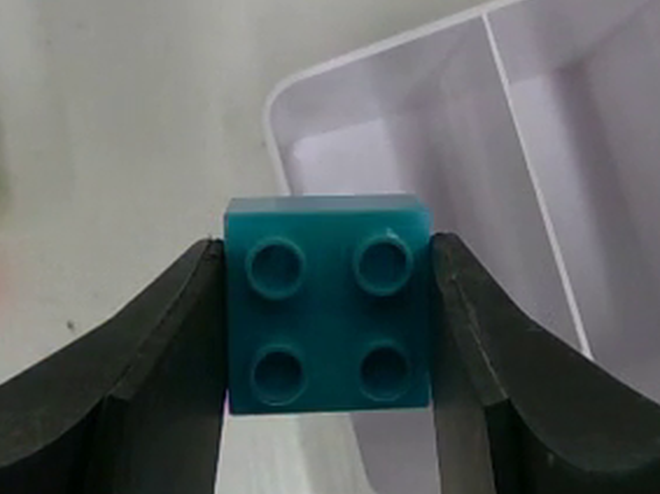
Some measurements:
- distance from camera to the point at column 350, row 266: 14 cm
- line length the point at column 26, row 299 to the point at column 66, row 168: 4 cm
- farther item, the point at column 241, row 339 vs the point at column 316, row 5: the point at column 316, row 5
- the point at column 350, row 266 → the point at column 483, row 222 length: 12 cm
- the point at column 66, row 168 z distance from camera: 27 cm
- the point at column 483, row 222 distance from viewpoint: 25 cm
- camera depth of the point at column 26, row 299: 26 cm
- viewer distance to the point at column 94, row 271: 27 cm
